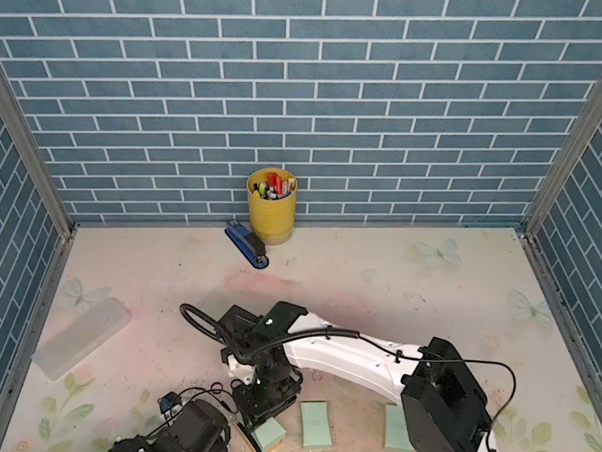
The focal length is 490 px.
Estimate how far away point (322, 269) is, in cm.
114.4
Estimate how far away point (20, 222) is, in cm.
107.3
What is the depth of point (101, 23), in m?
0.886
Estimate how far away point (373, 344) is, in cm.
60.4
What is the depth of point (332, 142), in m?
1.081
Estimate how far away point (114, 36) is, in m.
0.907
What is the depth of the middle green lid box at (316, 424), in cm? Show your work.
Opposite edges: (316, 399), (316, 448)
Actual span ≈ 8.6 cm
Span in pixels = 448 − 399 = 49 px
Distance from the camera = focal length × actual span / span in pixels = 490 × 8.6 / 49 = 86.0 cm
